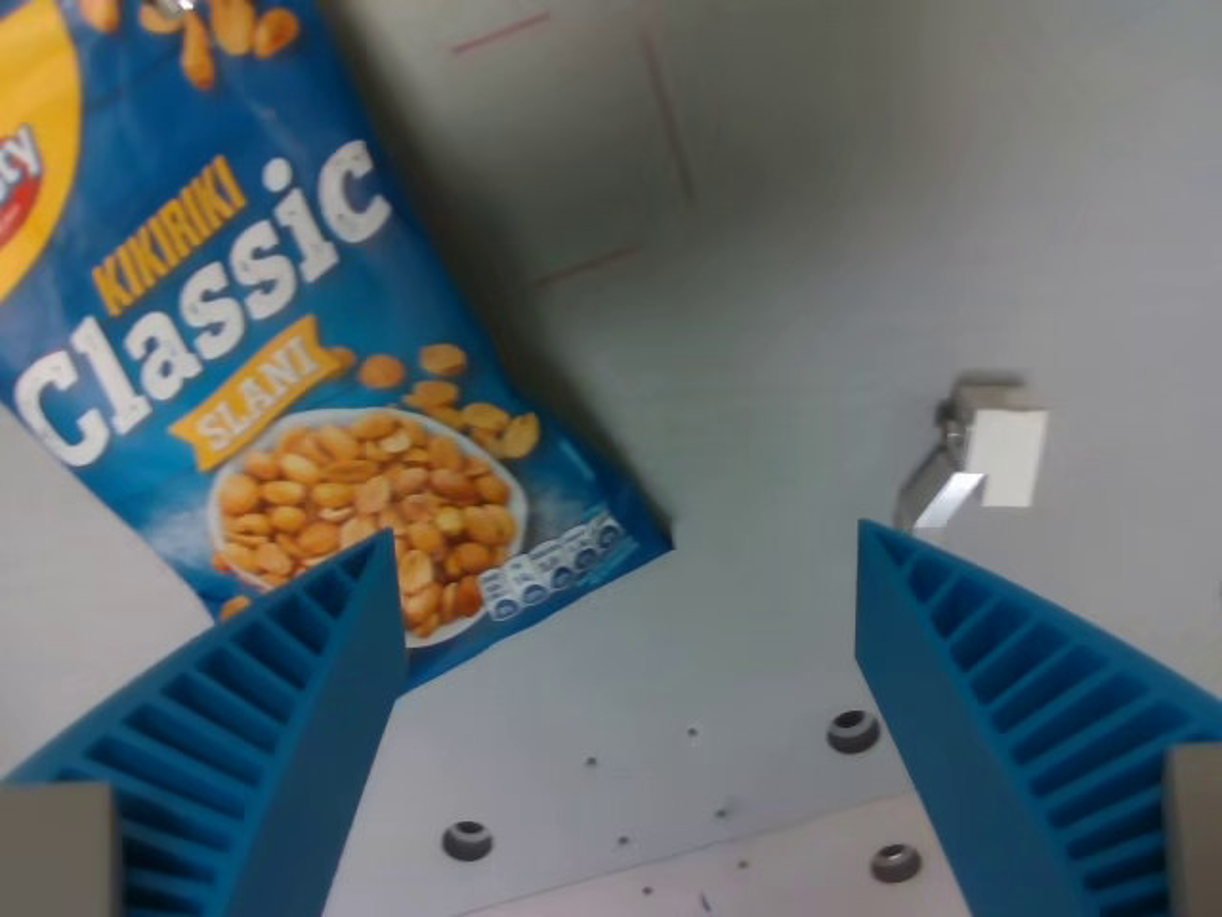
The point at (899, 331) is 0 mm above the work surface.
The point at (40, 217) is 31 mm above the work surface.
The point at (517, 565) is 28 mm above the work surface.
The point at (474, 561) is 26 mm above the work surface.
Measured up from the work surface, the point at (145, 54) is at 35 mm.
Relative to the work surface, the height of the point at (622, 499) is 17 mm.
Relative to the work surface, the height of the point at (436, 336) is 43 mm.
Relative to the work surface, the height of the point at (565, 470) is 29 mm.
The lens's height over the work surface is 327 mm.
